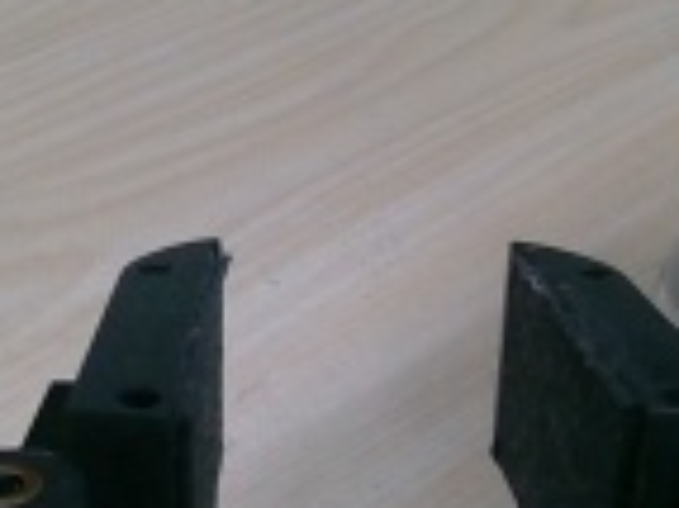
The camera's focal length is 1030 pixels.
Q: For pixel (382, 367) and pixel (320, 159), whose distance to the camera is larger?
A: Pixel (320, 159) is farther.
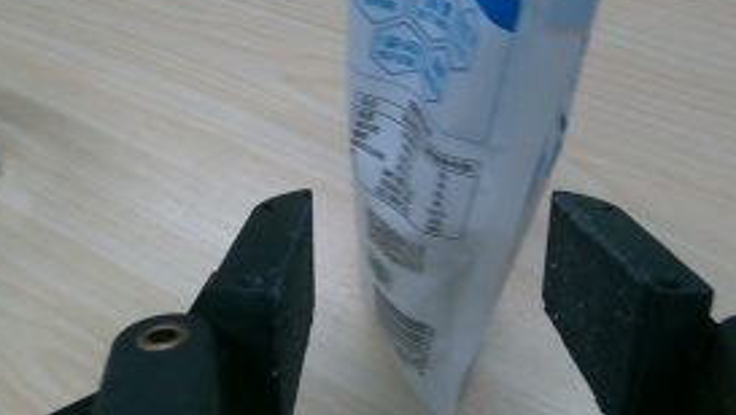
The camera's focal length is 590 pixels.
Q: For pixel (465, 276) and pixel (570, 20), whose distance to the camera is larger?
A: Pixel (465, 276) is farther.
